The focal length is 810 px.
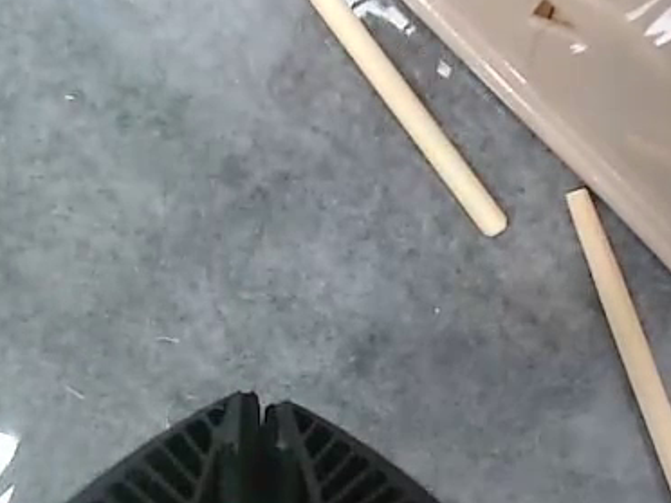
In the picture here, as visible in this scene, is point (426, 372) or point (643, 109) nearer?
point (643, 109)

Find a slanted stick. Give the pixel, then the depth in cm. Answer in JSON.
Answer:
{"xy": [356, 45], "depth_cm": 17.4}

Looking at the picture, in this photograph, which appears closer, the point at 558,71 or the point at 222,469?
the point at 222,469

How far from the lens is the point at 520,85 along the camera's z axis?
16.8 centimetres

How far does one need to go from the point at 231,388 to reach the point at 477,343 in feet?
0.172

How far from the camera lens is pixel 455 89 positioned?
6.95 inches

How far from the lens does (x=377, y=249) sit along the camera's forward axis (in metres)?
0.173

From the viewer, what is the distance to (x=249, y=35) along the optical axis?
0.176 metres

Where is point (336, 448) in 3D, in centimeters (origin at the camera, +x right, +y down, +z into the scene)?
(0.0, 2.9, 11.7)

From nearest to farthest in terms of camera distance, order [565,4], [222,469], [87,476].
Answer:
[222,469], [565,4], [87,476]

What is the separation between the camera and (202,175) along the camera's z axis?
17.3cm

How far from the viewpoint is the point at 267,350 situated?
17.0 cm

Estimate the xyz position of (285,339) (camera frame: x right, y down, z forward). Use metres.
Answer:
(-0.010, 0.019, 0.170)

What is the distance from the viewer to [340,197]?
173mm

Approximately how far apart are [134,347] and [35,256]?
0.028m

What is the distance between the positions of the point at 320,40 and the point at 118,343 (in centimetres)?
7.7

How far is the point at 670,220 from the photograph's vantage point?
0.537 feet

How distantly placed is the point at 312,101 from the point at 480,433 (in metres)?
0.079
